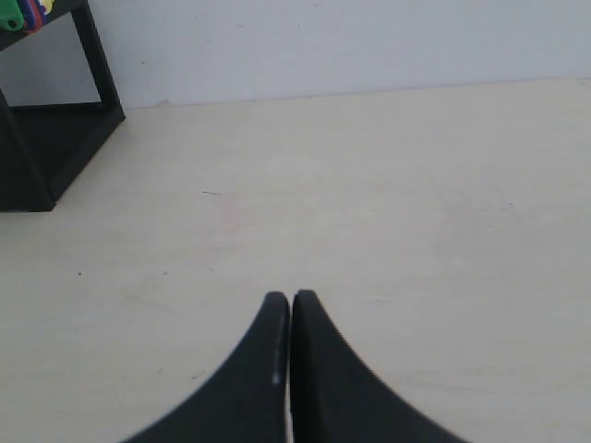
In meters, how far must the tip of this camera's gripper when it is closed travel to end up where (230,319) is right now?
0.232

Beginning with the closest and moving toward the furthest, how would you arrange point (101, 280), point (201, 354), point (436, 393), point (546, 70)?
point (436, 393), point (201, 354), point (101, 280), point (546, 70)

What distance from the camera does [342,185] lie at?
1.544 feet

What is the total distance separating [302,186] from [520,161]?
0.227m

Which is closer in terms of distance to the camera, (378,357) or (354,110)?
(378,357)

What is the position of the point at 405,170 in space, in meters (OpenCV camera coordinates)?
(0.118, -0.033, 0.482)

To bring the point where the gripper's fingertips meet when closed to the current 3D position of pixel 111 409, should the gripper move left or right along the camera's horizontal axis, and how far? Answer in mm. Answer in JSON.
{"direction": "left", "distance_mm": 116}

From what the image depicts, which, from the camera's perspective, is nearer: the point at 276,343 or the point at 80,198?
the point at 276,343

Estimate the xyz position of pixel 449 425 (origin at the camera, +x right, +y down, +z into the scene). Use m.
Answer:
(0.089, 0.128, 0.263)

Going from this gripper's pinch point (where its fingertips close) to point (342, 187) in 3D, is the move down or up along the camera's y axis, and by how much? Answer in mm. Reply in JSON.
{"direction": "up", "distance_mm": 46}

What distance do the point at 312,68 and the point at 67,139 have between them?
332 mm

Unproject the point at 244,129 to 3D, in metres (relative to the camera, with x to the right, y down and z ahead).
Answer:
(-0.065, -0.094, 0.595)

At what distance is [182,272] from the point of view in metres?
0.387

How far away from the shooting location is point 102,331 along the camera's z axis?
34.4cm

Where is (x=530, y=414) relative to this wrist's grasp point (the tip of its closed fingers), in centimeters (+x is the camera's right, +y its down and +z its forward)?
(13.6, 9.1, 14.4)

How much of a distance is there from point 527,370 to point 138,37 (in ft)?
1.912

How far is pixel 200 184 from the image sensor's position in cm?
49.7

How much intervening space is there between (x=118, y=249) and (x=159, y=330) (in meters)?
0.113

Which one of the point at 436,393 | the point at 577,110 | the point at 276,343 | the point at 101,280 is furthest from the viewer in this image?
the point at 577,110

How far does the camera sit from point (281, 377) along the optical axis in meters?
0.078

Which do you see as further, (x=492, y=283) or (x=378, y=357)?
(x=492, y=283)

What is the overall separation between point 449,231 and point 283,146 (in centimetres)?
23.2

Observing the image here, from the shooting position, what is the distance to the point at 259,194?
1.549 ft

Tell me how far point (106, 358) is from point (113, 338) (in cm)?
1.7

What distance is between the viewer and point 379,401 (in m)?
0.070

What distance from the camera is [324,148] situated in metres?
0.537

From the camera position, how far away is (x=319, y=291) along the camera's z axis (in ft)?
1.166
